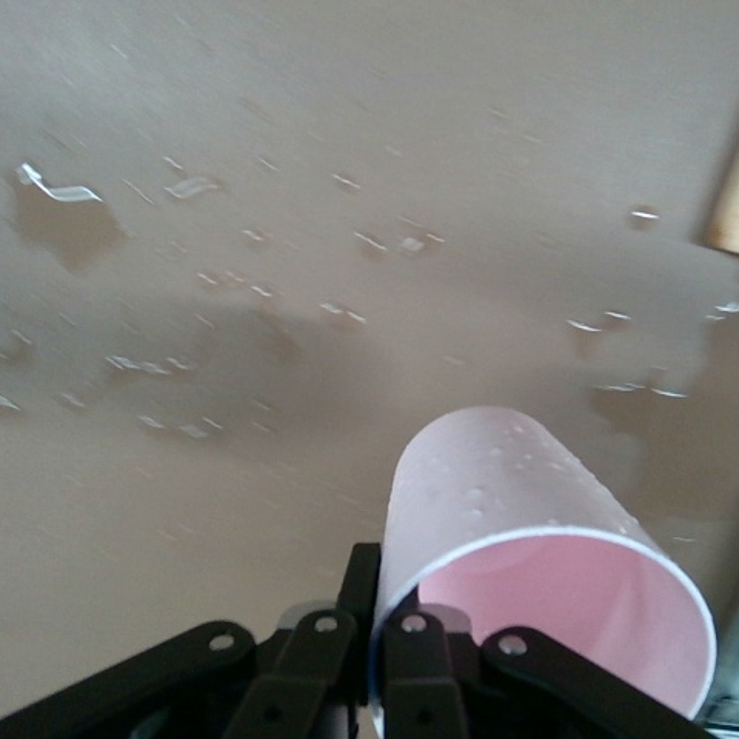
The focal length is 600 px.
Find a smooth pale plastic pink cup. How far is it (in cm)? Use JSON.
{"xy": [507, 535], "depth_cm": 11.4}
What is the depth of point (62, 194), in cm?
26.7
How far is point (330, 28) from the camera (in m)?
0.251
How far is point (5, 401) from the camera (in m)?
0.299
